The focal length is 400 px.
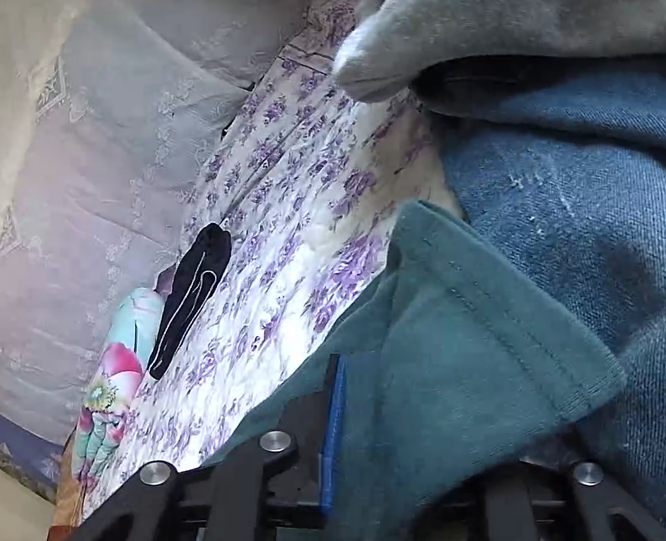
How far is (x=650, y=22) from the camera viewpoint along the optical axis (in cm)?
5.5

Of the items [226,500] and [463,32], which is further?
[463,32]

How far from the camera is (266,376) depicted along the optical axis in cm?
23.1

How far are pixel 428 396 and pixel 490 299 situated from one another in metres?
0.03

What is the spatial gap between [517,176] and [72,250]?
3.752 feet

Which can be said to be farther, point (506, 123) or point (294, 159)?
point (294, 159)

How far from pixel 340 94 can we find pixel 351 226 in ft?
1.43

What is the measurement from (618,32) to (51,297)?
130.2 cm

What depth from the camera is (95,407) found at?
0.67m

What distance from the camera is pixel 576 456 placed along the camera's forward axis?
0.213 ft

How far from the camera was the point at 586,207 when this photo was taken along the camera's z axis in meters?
0.07

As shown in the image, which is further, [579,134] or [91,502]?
[91,502]

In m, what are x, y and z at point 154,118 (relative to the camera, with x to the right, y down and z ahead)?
(-0.408, -0.337, 0.781)

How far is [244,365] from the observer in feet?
0.93

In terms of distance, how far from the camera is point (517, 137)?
11.2 cm

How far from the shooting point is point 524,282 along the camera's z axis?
0.253 feet

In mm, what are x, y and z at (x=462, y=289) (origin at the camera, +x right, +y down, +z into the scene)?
(32, 5, 95)

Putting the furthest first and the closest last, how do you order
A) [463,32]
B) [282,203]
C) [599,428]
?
[282,203]
[463,32]
[599,428]

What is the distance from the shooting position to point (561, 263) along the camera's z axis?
0.246 ft

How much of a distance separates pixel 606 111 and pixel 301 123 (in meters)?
0.65

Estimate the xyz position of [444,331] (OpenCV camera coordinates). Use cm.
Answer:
(2.7, 1.5, 9.2)

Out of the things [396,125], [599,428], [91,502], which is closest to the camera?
[599,428]

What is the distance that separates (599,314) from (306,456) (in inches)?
2.63
